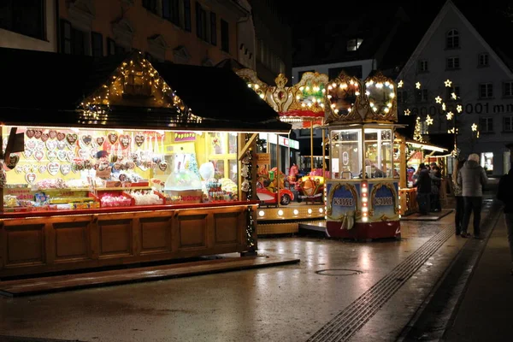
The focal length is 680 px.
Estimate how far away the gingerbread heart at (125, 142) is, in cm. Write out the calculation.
Opposite edges: (124, 134), (124, 149)
True size ≈ 28.6 cm
Size in the image = 149 − 134 = 15 px
Depth = focal length × true size / size in the image = 680 × 28.6 / 15 = 1296.5 cm
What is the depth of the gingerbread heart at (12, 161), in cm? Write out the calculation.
Opposite edges: (11, 154), (11, 170)
True size ≈ 26.6 cm
Size in the image = 170 − 154 = 16 px
Depth = focal length × true size / size in the image = 680 × 26.6 / 16 = 1130.5 cm
